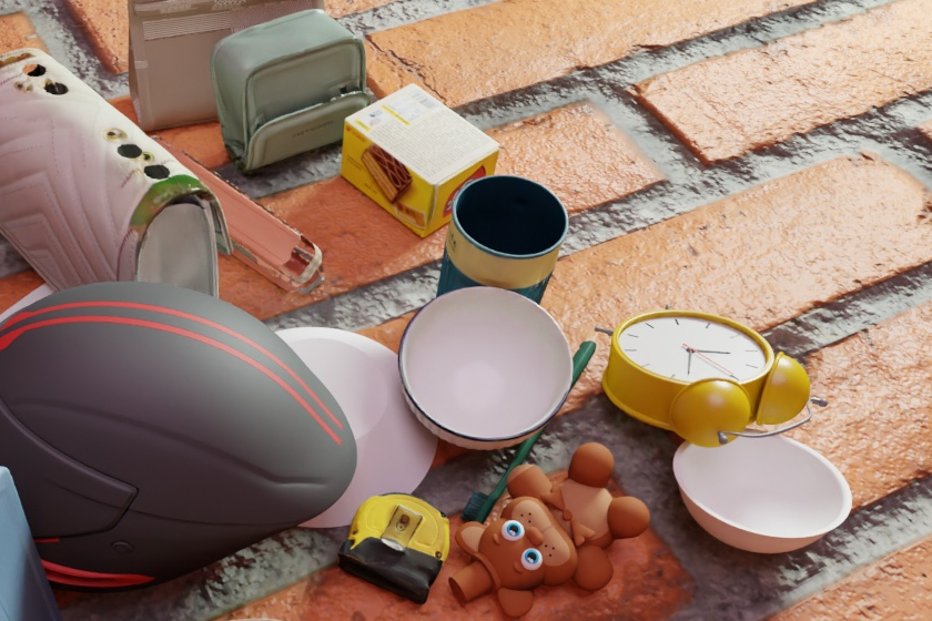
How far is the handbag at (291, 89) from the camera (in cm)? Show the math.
Opposite edges: (216, 106), (365, 58)
True span parallel to the image plane ≈ 13.2 cm
Span in the image = sqrt((365 - 216)^2 + (106 - 58)^2) = 157 px
Focal length ≈ 1020 px
Distance = focal length * true span / span in the image = 1020 * 13.2 / 157 = 85.8 cm
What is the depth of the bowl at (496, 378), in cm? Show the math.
Opposite edges: (398, 365), (572, 365)
True span parallel to the image plane ≈ 12.2 cm
Span in the image = 572 - 398 = 174 px
Distance = focal length * true span / span in the image = 1020 * 12.2 / 174 = 71.5 cm
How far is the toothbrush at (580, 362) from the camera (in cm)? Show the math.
Opposite edges: (595, 343), (468, 521)
True span parallel to the image plane ≈ 15.6 cm
Span in the image = sqrt((595 - 468)^2 + (521 - 343)^2) = 219 px
Distance = focal length * true span / span in the image = 1020 * 15.6 / 219 = 72.7 cm
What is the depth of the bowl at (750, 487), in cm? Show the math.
Opposite edges: (681, 494), (851, 494)
True span parallel to the image plane ≈ 11.4 cm
Span in the image = 851 - 681 = 170 px
Distance = focal length * true span / span in the image = 1020 * 11.4 / 170 = 68.4 cm
